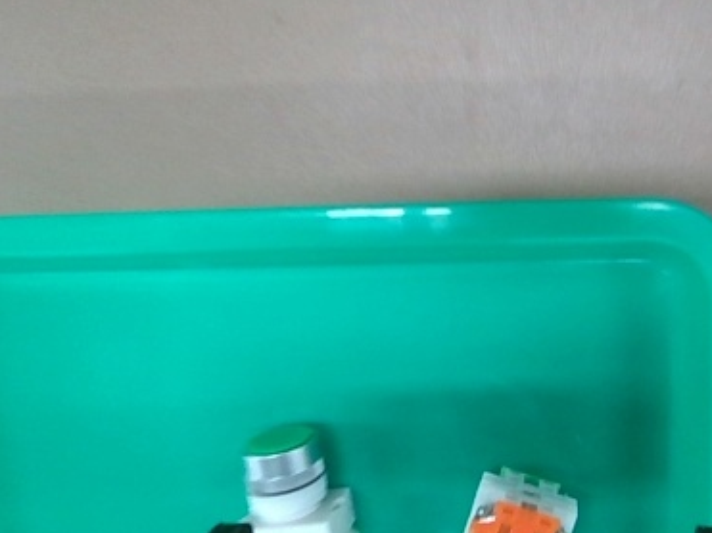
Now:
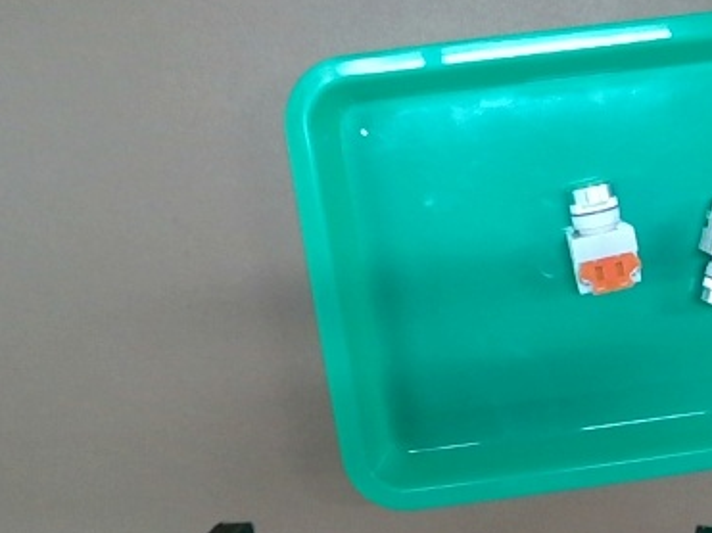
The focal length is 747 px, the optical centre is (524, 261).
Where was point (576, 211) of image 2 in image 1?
[251, 489]
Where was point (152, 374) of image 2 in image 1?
out of view
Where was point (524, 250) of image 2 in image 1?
[198, 511]
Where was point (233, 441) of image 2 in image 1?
out of view
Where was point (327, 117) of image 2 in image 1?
out of view
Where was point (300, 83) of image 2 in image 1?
out of view
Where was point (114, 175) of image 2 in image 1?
out of view
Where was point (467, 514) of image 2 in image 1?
out of view
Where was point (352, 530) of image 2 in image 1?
out of view
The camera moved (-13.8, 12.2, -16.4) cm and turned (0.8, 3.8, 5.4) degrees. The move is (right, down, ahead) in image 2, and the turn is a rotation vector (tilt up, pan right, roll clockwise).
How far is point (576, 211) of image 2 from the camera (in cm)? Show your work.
Same point in image 1: (251, 489)
Lens distortion: small
With the camera's turn undone = (251, 489) rotated by (-0.8, -3.8, -5.4) degrees = (216, 534)
Shift in x = 216 - 576 = -360 px
Pixels from centre = 216 - 524 = -308 px
Depth = (focal length · move right - pixels from centre · move ahead) / shift = (747 · (-13.8) - (-308) · (-16.4)) / (-360) = (-10308.6 - 5051.2) / (-360) = -15359.8 / (-360) = 42.7 cm
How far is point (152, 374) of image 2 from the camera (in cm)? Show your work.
Same point in image 1: out of view, so can't triangulate
Estimated depth ≈ 44.4 cm
